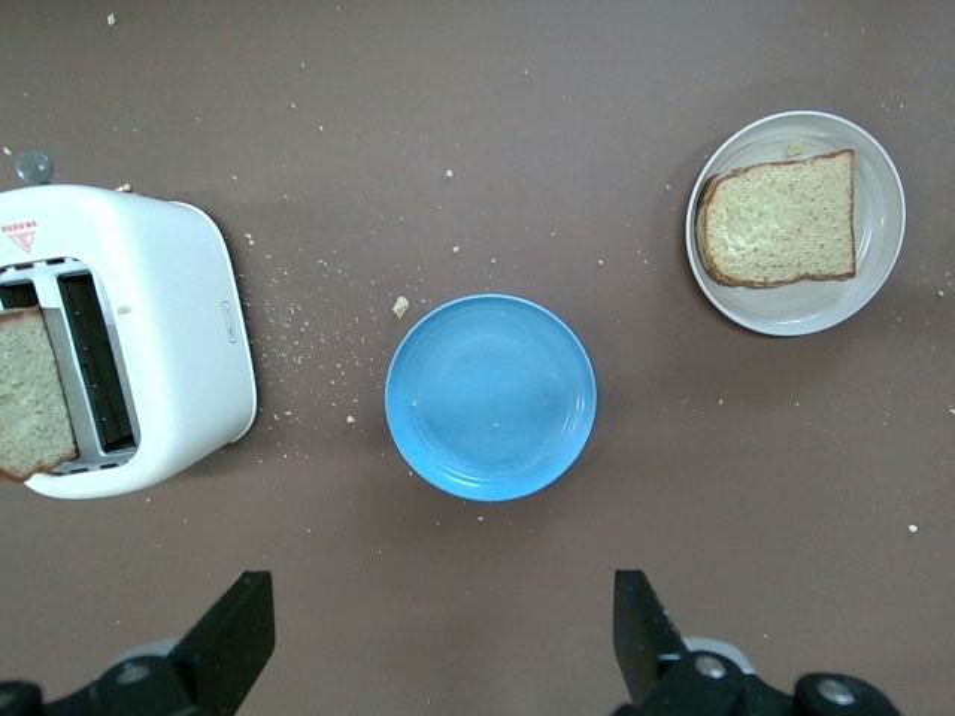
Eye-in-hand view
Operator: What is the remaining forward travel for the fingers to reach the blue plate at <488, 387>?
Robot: Around 39.6 cm to go.
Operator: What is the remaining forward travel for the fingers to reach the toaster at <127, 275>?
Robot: Around 23.7 cm to go.
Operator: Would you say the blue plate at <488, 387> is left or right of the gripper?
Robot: Hmm, right.
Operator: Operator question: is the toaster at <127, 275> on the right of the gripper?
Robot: no
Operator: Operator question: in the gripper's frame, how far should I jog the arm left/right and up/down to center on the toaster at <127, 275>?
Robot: You'd move 23.3 cm left and 10.3 cm up.
